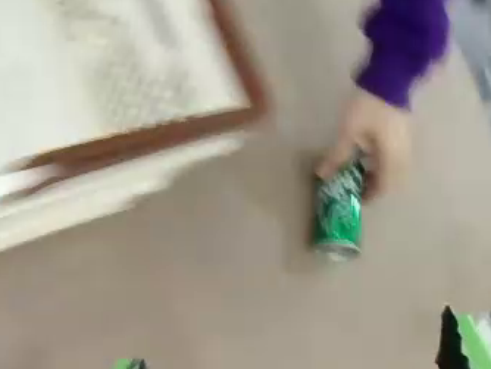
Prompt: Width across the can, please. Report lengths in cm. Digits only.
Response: 4.8

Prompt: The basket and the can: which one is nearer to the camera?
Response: basket

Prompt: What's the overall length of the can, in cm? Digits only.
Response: 9.3

